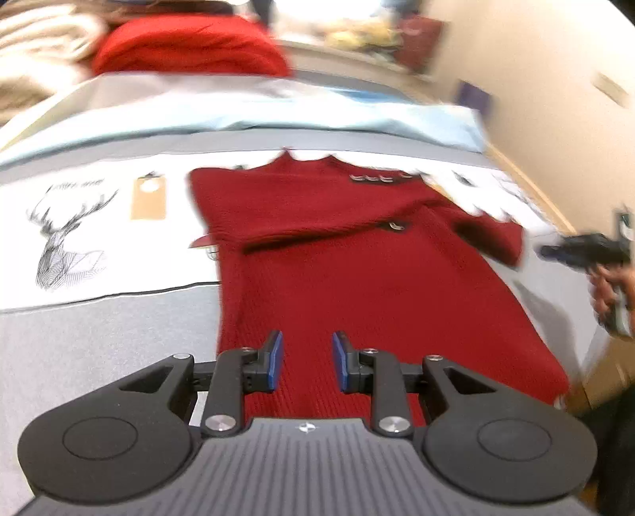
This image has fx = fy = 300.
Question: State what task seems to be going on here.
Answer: A red knitted garment seems to be being folded on a bed with hand-held grippers.

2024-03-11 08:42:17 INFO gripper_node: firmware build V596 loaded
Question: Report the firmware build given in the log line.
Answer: The firmware build is V596.

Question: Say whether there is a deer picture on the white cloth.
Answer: Yes, there is.

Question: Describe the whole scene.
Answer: A dark red knitted garment lies on a bed with a grey cover, on top of a white cloth printed with a deer. Folded bedding is stacked at the far end, and a black gripper reaches in from the bottom edge. At the right, a hand holds another dark gripper-like device.

Question: I'd like the distance from the camera to the spot at pixel <483, 389>. (Unit: centimetres)
Answer: Approx. 7.4 centimetres.

